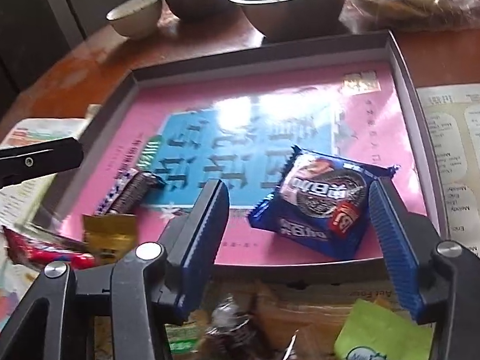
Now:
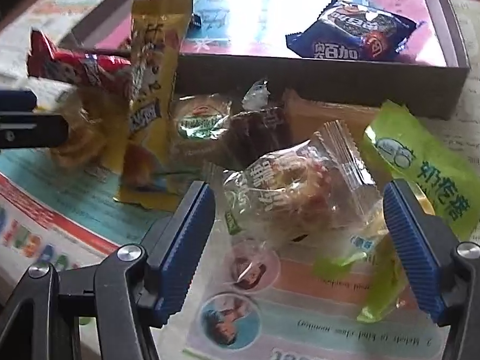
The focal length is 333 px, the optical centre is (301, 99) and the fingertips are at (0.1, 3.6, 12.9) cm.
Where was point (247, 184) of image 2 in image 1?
out of view
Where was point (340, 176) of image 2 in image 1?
out of view
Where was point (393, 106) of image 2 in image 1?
[365, 305]
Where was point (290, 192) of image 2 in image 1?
out of view
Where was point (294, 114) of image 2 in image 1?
[267, 318]
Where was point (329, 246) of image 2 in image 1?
out of view
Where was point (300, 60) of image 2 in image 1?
[264, 267]
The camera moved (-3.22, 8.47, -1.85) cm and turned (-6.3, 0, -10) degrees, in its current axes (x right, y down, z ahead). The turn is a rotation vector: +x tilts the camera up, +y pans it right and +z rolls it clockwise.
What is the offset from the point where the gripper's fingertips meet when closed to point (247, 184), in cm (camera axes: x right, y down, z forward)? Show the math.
In image 1: out of view, so can't triangulate
Estimated depth ≈ 13.7 cm
Right of the camera = (x - centre x) × depth / focal length = (247 - 301) × 13.7 / 333 = -2.2 cm
Down from the camera = (y - centre y) × depth / focal length = (184 - 99) × 13.7 / 333 = 3.5 cm
Offset = (right, down, depth) - fingertips = (-2.2, 3.5, 13.7) - (0.1, 3.6, 12.9) = (-2.3, -0.1, 0.8) cm
Between the fingers? maybe
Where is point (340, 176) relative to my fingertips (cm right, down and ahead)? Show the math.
In image 1: out of view, so can't triangulate
Estimated depth ≈ 13.5 cm
Right of the camera = (x - centre x) × depth / focal length = (340 - 301) × 13.5 / 333 = 1.6 cm
Down from the camera = (y - centre y) × depth / focal length = (176 - 99) × 13.5 / 333 = 3.1 cm
Offset = (right, down, depth) - fingertips = (1.6, 3.1, 13.5) - (0.1, 3.6, 12.9) = (1.5, -0.5, 0.6) cm
Between the fingers? maybe
